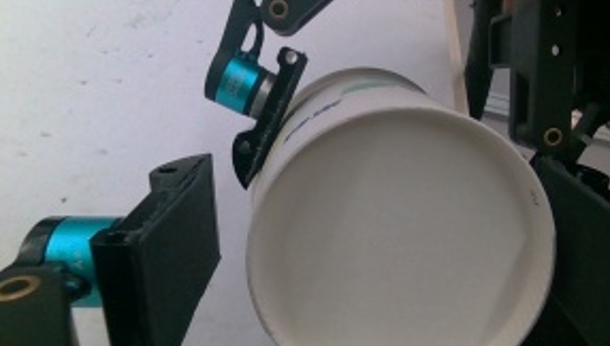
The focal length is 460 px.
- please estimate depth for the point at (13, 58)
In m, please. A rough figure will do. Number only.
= 0.28
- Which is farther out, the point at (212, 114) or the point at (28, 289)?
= point at (212, 114)
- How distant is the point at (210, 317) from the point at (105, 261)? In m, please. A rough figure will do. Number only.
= 0.13
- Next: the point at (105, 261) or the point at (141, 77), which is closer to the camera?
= point at (105, 261)
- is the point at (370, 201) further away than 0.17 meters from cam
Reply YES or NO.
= NO
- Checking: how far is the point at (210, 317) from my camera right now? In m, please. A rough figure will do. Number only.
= 0.20
